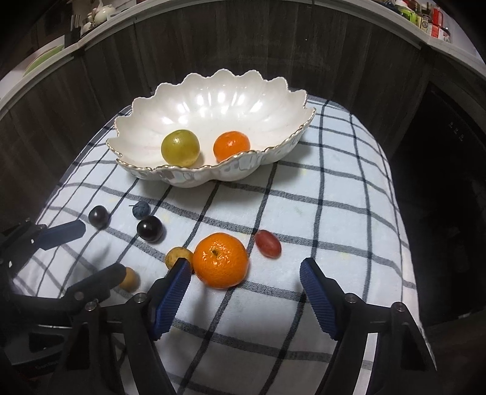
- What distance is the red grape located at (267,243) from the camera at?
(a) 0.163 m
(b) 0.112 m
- (a)
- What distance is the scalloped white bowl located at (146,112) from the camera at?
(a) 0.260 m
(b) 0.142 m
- (a)
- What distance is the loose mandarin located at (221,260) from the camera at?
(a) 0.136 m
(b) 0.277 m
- (a)
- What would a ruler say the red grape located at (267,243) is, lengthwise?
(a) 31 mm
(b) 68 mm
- (a)
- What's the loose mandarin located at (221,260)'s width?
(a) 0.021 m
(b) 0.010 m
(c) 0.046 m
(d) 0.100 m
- (c)
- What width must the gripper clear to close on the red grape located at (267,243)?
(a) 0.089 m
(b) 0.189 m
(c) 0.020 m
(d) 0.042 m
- (c)
